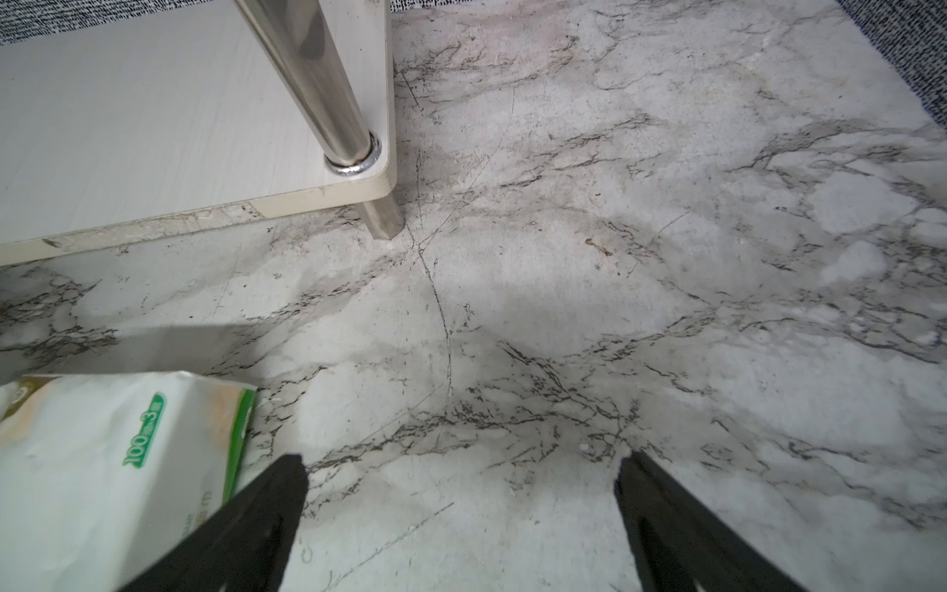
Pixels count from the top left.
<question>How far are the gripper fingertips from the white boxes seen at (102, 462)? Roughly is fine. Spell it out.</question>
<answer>Six inches</answer>
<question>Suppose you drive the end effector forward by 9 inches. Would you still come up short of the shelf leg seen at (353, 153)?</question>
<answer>No</answer>
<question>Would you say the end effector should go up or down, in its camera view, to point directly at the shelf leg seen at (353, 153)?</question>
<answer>Up</answer>
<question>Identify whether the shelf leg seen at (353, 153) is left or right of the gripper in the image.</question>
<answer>Left</answer>
